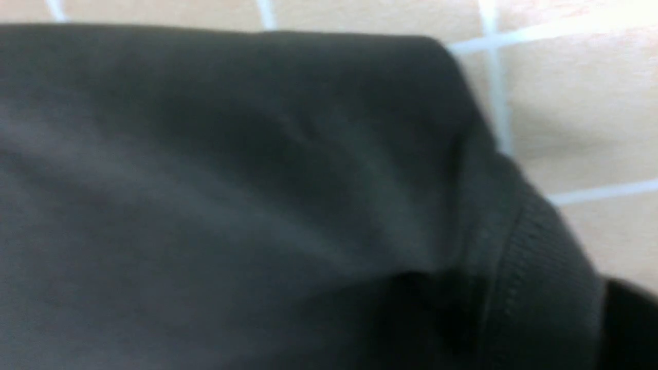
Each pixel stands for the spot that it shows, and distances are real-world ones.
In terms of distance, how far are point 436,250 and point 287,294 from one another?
0.036 meters

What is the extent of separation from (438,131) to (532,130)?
0.025 meters

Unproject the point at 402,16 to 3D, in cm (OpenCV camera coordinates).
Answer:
(1.4, -3.9, 10.3)

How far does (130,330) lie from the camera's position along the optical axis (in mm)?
117

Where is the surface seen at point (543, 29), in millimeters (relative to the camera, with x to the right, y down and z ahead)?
(45, -36, 102)

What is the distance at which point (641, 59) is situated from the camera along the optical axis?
4.04 inches

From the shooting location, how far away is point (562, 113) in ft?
0.349

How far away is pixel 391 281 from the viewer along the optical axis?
107 mm

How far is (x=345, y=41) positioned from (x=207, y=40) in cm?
2.9

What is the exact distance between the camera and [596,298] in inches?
3.75

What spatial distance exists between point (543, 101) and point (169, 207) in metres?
0.088

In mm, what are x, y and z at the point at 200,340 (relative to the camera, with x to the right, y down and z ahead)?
(-34, 37, 116)

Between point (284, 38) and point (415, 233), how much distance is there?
5.0cm

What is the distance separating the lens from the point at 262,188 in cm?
10.3

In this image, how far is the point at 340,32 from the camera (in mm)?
97

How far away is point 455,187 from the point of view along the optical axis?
9.9 cm

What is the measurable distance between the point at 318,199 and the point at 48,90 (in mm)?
63

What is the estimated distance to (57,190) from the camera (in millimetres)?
109
